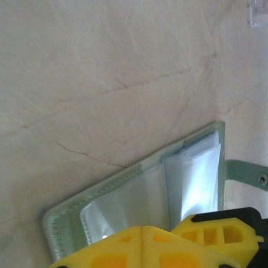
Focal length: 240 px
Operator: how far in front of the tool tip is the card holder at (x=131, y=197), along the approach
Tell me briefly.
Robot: Close to 43 millimeters.
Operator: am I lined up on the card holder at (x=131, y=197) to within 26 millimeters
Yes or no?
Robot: yes
